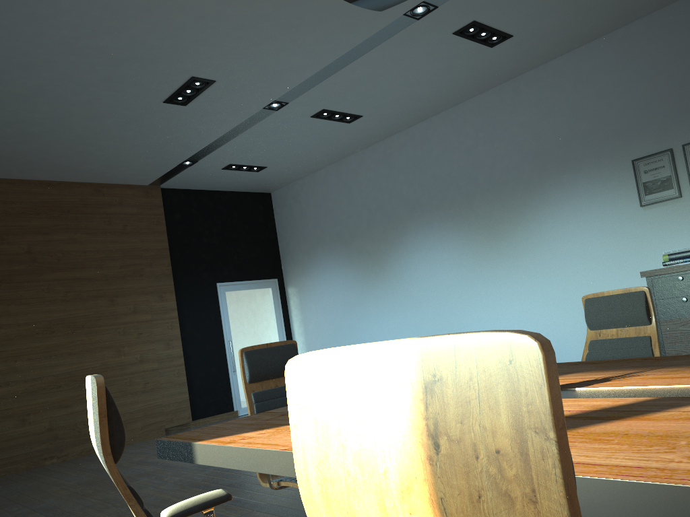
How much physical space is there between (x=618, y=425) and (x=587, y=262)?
5.36 meters

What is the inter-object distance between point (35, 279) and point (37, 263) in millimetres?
209

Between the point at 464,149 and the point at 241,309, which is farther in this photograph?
the point at 241,309

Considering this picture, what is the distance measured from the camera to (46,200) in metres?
8.01

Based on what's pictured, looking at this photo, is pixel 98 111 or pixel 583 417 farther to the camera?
pixel 98 111

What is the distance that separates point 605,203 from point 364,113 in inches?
118

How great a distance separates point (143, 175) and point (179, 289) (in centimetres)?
180

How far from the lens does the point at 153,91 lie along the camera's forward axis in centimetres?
586

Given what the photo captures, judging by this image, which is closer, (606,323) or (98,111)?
(606,323)

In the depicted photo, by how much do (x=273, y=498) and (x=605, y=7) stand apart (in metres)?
5.21

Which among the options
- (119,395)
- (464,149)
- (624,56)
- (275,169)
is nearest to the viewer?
(624,56)

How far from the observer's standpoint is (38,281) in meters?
7.79

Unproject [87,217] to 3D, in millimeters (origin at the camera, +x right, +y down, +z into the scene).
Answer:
(-3597, -954, 8332)

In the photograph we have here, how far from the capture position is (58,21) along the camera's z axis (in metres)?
4.44

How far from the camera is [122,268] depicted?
856 centimetres

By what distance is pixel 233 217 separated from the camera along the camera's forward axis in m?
10.0

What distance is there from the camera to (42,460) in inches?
294

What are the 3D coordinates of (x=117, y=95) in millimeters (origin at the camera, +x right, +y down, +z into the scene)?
(-2214, -1860, 5812)

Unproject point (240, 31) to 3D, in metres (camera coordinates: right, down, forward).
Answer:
(-0.87, -2.13, 4.98)

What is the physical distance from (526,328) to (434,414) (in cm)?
677

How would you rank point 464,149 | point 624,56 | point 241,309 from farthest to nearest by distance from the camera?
point 241,309, point 464,149, point 624,56

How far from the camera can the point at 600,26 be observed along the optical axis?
5.94 metres

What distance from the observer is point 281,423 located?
243cm
